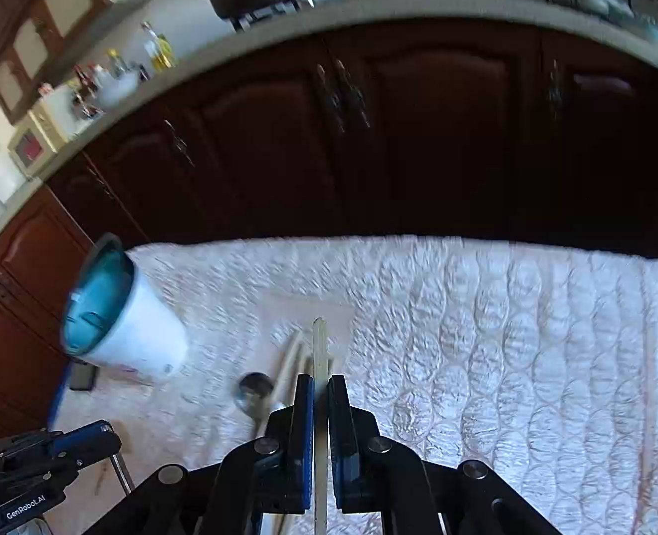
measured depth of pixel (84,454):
117 mm
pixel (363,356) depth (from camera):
256 mm
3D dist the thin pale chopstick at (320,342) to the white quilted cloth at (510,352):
173 mm
